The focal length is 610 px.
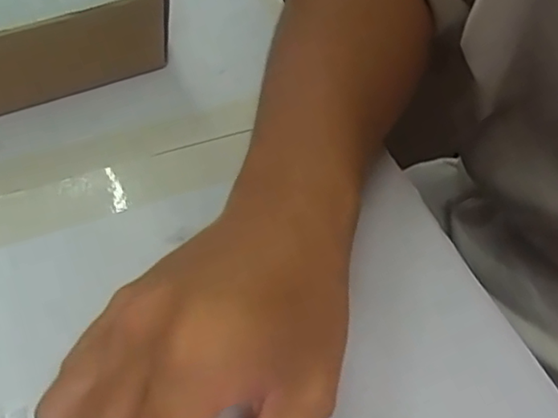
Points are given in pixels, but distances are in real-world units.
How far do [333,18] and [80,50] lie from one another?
0.141 m

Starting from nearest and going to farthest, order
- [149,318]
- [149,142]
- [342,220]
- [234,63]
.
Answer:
[149,318]
[342,220]
[149,142]
[234,63]

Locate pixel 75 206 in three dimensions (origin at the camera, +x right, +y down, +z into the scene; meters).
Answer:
(-0.107, -0.001, 0.311)

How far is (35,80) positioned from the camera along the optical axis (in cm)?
33.1

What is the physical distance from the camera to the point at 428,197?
491 millimetres

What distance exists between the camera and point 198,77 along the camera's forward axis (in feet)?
1.222

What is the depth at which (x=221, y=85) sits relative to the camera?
371 mm

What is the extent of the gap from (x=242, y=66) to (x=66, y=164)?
127mm

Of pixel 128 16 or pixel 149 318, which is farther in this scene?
pixel 128 16

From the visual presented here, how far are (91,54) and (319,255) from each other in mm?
190

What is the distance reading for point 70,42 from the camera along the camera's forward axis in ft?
1.044

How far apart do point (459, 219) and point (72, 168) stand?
0.276 metres

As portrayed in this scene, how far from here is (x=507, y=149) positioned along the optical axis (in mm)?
352

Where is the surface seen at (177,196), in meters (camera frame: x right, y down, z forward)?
(-0.054, -0.007, 0.322)

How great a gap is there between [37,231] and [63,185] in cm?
2.9

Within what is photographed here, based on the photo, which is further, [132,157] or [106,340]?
[132,157]

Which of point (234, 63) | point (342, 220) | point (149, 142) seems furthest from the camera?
point (234, 63)

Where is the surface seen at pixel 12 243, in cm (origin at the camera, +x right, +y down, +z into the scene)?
(-13.5, 1.8, 29.8)

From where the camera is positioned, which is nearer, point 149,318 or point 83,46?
point 149,318

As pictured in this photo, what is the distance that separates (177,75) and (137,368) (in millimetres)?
222

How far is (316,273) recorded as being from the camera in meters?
0.230

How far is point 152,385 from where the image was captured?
0.624 feet

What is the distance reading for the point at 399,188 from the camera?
330 millimetres
